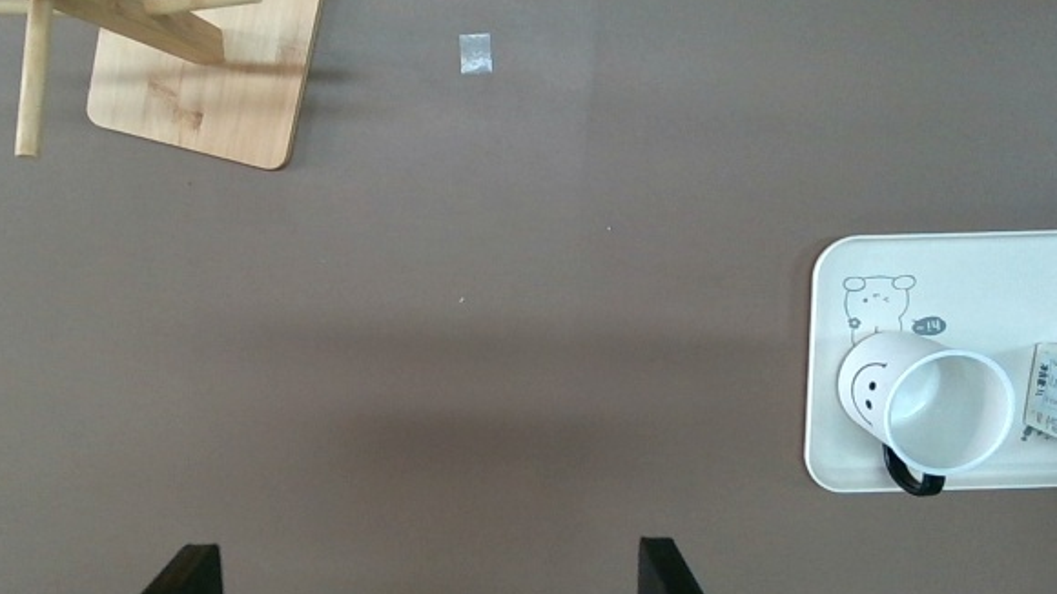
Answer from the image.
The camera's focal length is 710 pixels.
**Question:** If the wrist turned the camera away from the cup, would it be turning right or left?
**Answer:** Left

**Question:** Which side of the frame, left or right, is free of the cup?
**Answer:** Left

